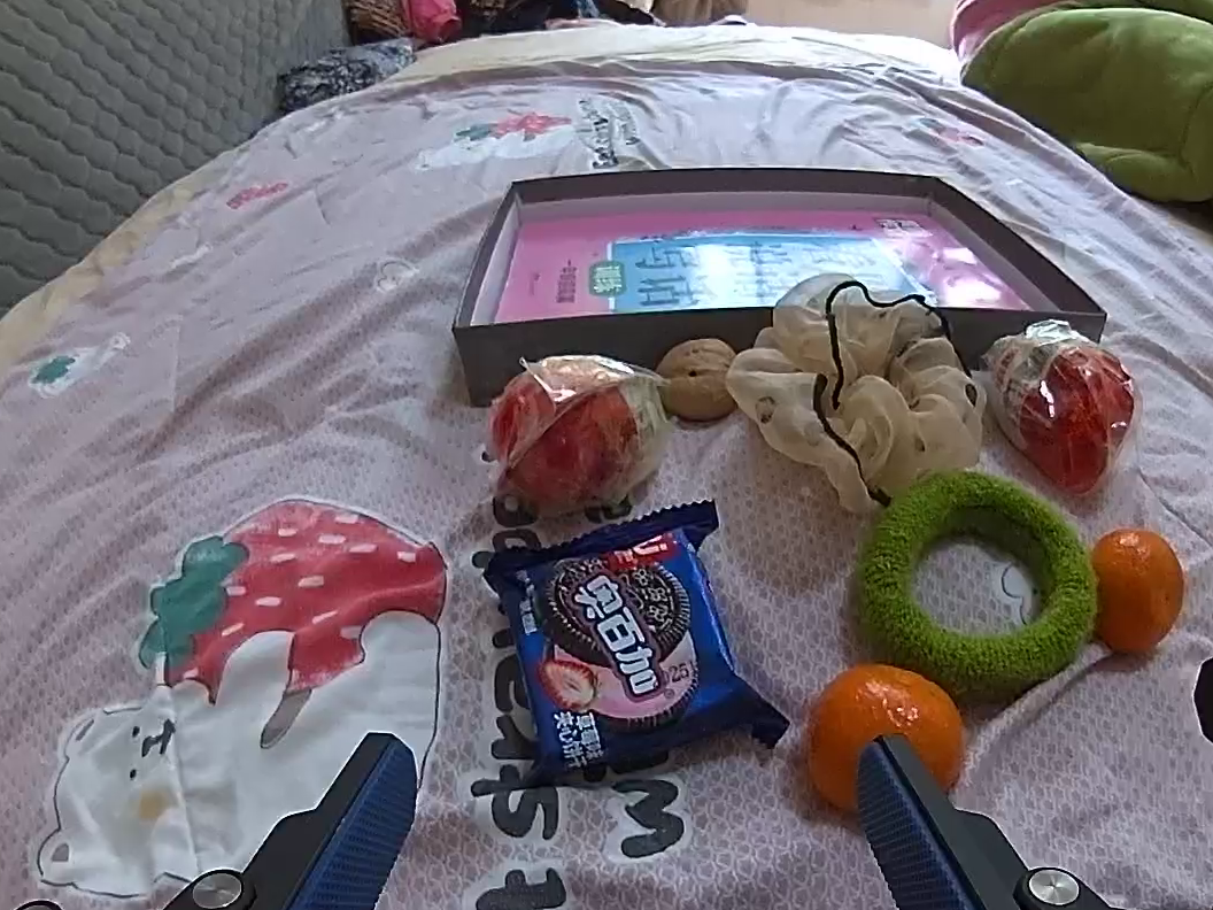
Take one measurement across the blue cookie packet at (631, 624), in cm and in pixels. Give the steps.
Real span ≈ 6.4 cm
Edges: (610, 526), (659, 753)
Apparent span = √((659 - 610)² + (753 - 526)²) = 232 px
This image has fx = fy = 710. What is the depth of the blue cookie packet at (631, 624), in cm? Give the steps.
Depth = focal length · real span / apparent span = 710 · 6.4 / 232 = 19.6 cm
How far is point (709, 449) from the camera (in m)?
0.250
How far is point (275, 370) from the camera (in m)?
0.321
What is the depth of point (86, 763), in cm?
17.5
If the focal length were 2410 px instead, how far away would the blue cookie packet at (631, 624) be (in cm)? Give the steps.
Depth = focal length · real span / apparent span = 2410 · 6.4 / 232 = 66.5 cm
